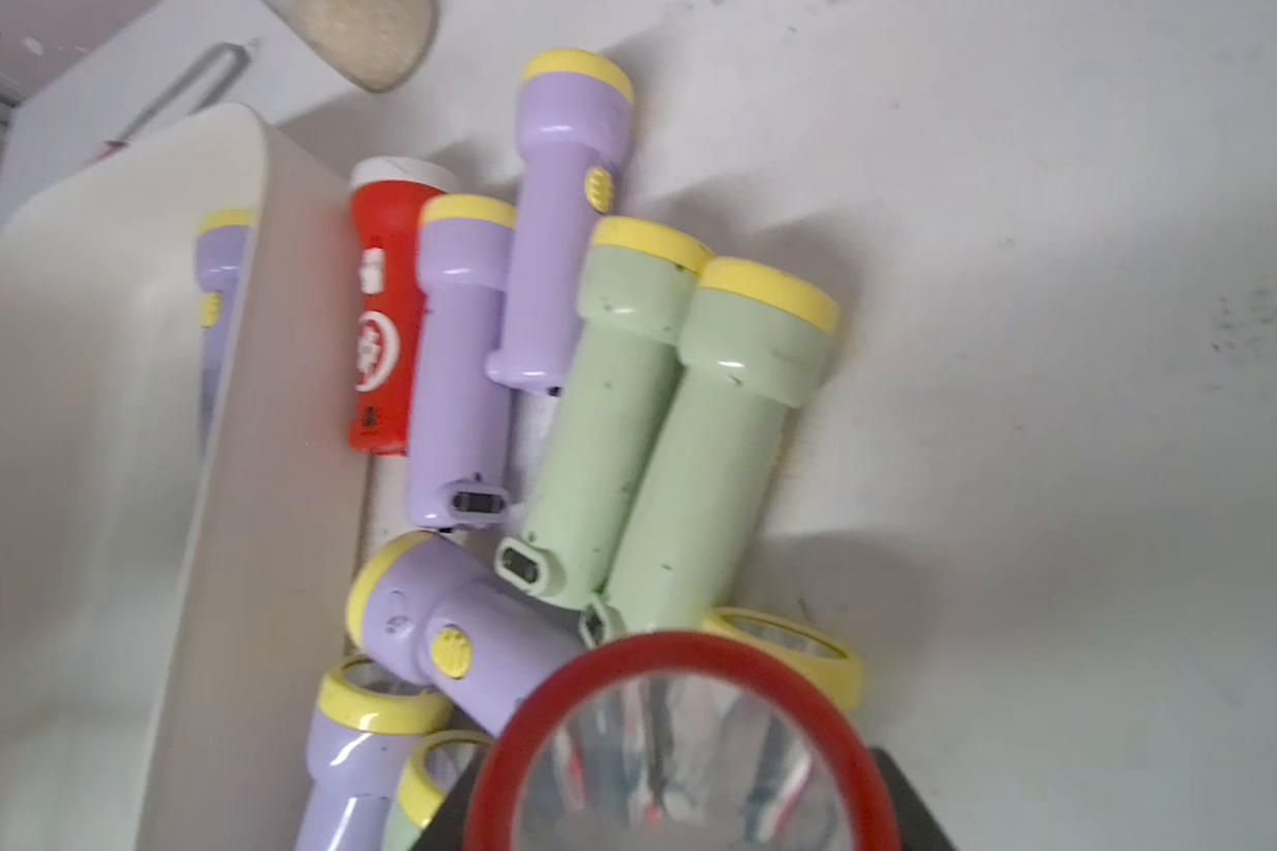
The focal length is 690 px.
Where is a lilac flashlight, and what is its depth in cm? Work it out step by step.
Position in the image: (578, 96)
Edge pixels: (542, 392), (582, 51)
Apparent size = √((582 - 542)² + (392 - 51)²) = 343 px
Real size ≈ 12.0 cm
Depth = focal length × real size / apparent size = 690 × 12.0 / 343 = 24.1 cm
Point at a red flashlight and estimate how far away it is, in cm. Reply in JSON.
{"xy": [392, 185], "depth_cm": 28.9}
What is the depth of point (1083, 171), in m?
0.209
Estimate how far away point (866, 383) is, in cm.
22.4
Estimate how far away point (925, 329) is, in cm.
21.9
